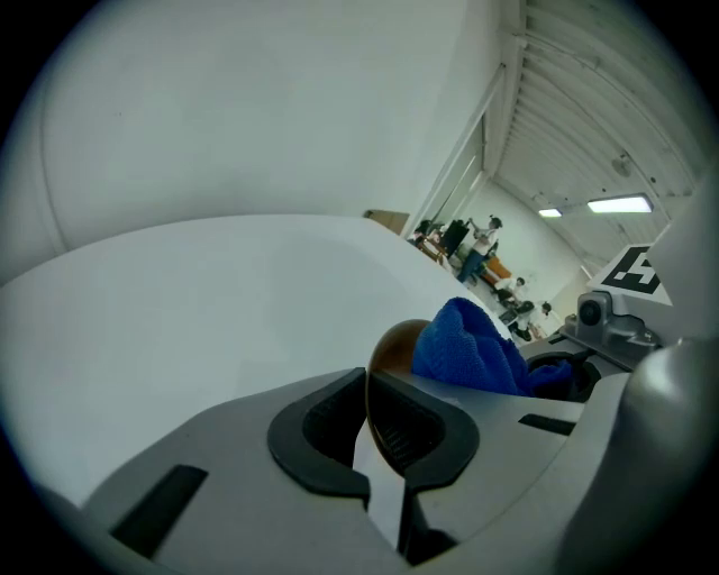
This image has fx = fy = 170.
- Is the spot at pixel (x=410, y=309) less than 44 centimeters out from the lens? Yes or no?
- Yes.
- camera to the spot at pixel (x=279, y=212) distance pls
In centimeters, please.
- About 49.6 centimeters.
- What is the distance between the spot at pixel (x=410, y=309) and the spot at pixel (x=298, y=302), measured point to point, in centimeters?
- About 20.1 centimeters.
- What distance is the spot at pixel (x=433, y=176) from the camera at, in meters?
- About 1.181 meters.
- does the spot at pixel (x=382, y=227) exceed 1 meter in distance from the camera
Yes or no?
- No.
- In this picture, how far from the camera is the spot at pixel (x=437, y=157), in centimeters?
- About 101.2 centimeters.
